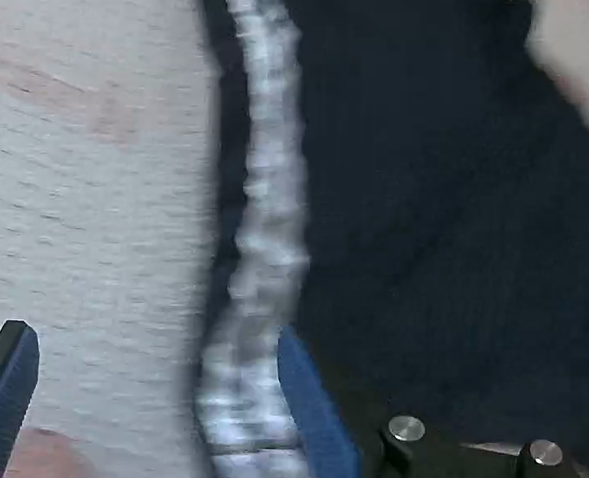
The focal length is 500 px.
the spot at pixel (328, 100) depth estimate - 209 mm
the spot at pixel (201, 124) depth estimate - 184 mm
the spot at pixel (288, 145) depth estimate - 188 mm
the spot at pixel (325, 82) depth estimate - 211 mm
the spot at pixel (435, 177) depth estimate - 224 mm
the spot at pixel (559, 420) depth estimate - 229 mm
